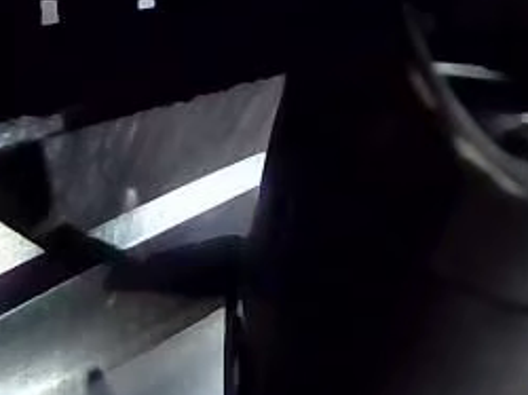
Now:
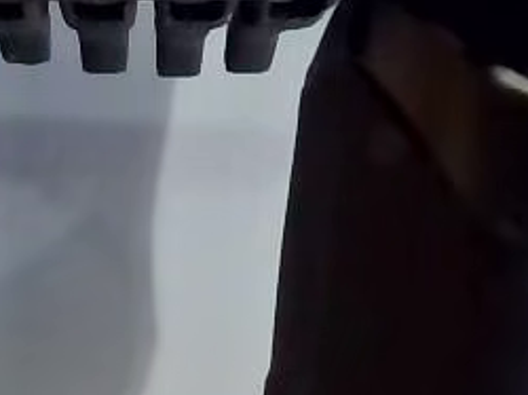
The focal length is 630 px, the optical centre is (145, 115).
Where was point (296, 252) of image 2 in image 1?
on the gripper
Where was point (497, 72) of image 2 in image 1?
on the gripper
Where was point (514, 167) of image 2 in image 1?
on the gripper
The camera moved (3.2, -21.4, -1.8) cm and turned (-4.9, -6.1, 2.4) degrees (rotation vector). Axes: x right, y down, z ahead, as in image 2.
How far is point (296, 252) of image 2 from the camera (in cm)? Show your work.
In image 1: it moves with the camera, so can't triangulate
Depth: about 6.8 cm
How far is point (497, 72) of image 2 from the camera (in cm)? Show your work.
In image 1: it moves with the camera, so can't triangulate
Depth: about 4.2 cm
